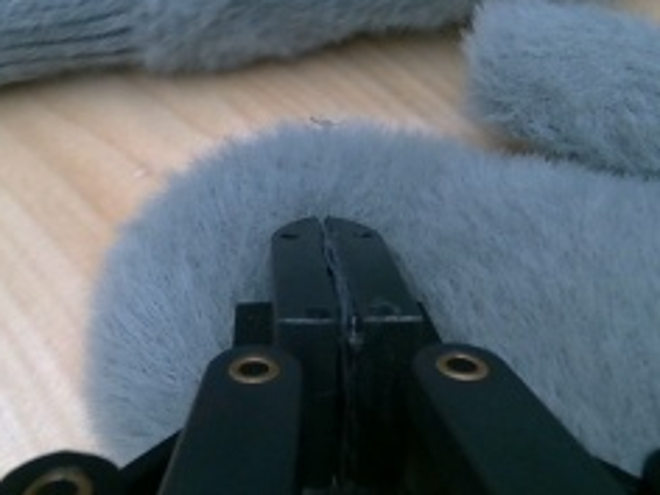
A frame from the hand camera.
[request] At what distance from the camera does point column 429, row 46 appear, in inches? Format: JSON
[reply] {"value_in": 5.8}
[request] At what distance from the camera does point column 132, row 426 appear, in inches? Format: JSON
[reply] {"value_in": 3.5}
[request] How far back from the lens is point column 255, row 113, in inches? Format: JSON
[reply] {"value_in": 5.5}
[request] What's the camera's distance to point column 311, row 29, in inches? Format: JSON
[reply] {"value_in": 5.3}
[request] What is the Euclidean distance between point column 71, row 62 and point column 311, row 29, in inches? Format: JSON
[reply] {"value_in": 2.2}
